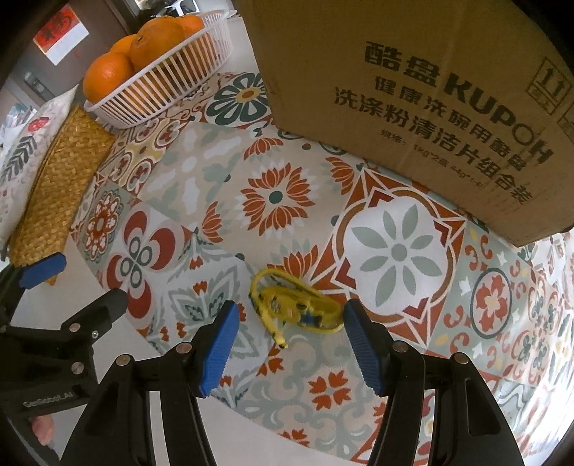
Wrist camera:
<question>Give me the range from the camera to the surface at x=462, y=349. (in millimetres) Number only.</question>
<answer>105</answer>
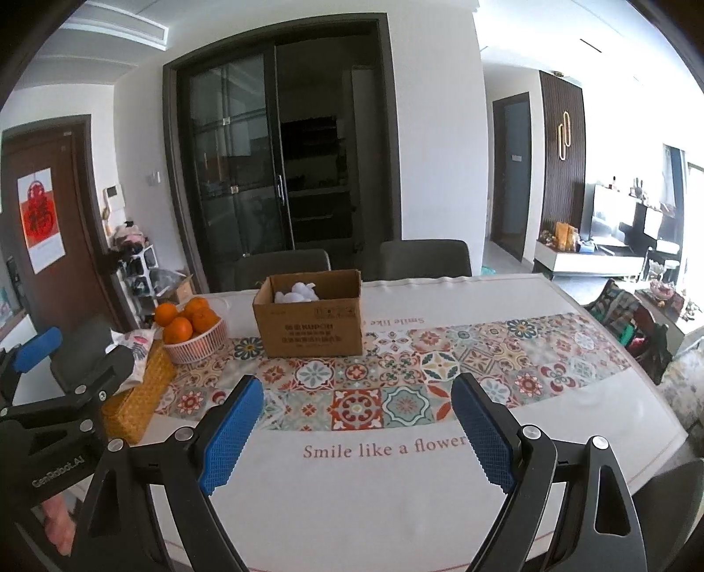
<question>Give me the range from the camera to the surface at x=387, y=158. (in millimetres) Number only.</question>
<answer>1515</answer>
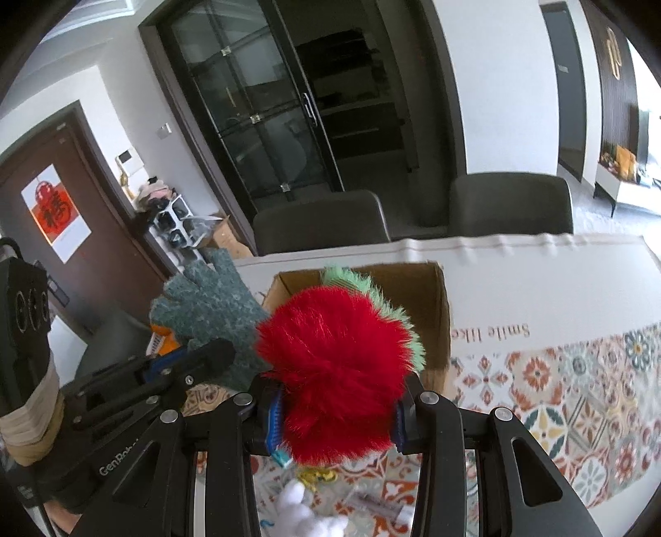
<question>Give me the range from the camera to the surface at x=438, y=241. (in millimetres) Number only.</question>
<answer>535</answer>
